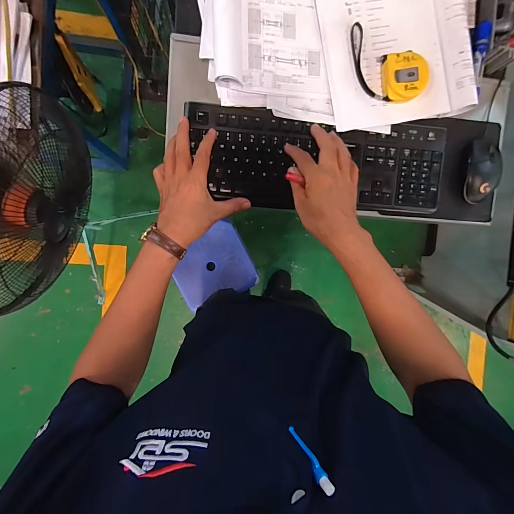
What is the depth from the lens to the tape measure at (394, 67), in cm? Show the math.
Edges: (350, 39), (429, 80)
Actual size parallel to the image plane ≈ 14.2 cm
Size in pixels = √((429 - 350)² + (80 - 39)²) = 89 px
Focal length ≈ 290 px
Distance = focal length × actual size / size in pixels = 290 × 14.2 / 89 = 46.3 cm
